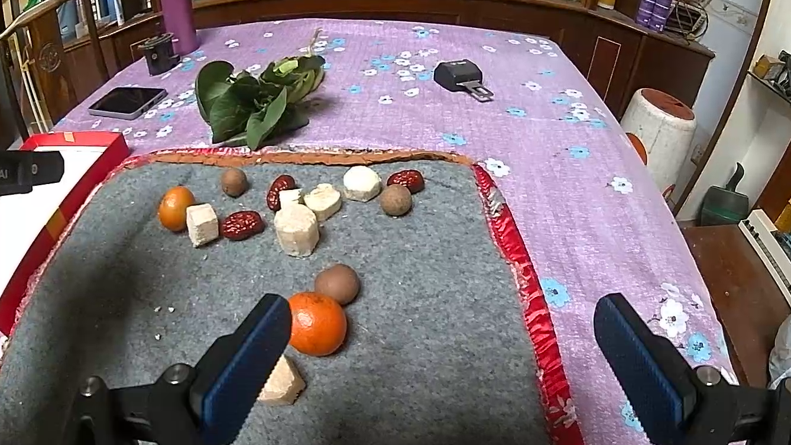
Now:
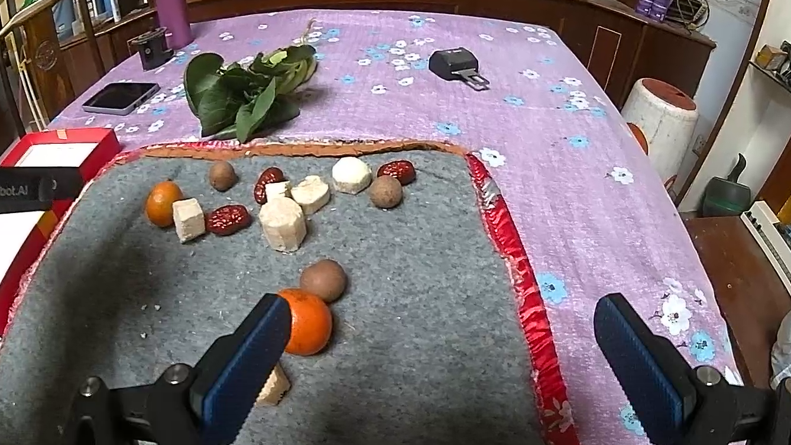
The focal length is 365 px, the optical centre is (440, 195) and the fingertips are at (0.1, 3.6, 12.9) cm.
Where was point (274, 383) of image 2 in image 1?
[292, 382]
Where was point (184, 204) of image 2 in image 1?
[198, 209]
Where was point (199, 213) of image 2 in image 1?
[213, 218]
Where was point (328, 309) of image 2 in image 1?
[343, 311]
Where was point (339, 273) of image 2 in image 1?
[353, 277]
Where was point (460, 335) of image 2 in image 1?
[469, 336]
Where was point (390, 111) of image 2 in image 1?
[396, 121]
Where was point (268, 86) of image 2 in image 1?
[278, 95]
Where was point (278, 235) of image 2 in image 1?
[292, 241]
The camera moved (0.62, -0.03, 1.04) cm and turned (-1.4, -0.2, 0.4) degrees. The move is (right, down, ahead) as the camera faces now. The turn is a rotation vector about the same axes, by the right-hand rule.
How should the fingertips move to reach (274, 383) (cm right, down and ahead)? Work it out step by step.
Match in image 1: (292, 382)
Lens distortion: too large to triangulate
Depth ≈ 13.9 cm
Right of the camera ≈ -7.6 cm
Down from the camera ≈ 8.6 cm
Offset = (right, down, depth) - fingertips = (-7.6, 8.6, 13.9) - (0.1, 3.6, 12.9) = (-7.7, 5.0, 1.0) cm
Between the fingers? no
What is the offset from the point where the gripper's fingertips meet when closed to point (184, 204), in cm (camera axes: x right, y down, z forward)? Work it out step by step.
Match in image 1: (198, 209)
Lens distortion: too large to triangulate
Depth ≈ 19.9 cm
Right of the camera ≈ -17.1 cm
Down from the camera ≈ 0.6 cm
Offset = (right, down, depth) - fingertips = (-17.1, 0.6, 19.9) - (0.1, 3.6, 12.9) = (-17.2, -3.0, 7.0) cm
Between the fingers? no
